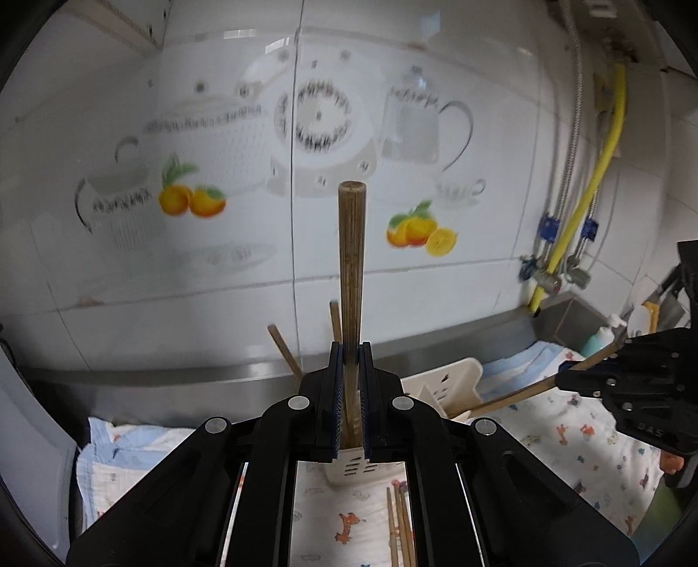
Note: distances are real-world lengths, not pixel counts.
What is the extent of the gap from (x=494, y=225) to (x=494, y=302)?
0.487 ft

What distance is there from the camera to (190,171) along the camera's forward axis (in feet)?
0.62

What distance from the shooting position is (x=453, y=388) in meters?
0.32

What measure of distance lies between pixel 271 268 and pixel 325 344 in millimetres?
128

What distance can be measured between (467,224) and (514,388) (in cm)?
33.4

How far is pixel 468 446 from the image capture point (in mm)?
64

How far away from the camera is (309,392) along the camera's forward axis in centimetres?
8.8

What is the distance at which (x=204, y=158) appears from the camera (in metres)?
0.19

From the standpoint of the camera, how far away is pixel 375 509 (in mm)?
244

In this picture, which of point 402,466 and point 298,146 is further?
point 402,466

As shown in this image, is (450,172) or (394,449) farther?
(450,172)

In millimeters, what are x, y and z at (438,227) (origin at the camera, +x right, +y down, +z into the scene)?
(103, -64, 302)

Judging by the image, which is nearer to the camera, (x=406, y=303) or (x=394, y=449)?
(x=394, y=449)

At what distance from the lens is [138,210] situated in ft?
0.61

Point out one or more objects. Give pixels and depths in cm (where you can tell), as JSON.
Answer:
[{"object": "tiled wall", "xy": [305, 131], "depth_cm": 20.6}, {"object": "wooden chopstick", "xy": [351, 261]}]

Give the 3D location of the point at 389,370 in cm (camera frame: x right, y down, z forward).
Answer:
(5.3, 12.4, 36.0)

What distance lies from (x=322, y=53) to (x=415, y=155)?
0.456ft

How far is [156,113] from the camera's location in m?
0.15
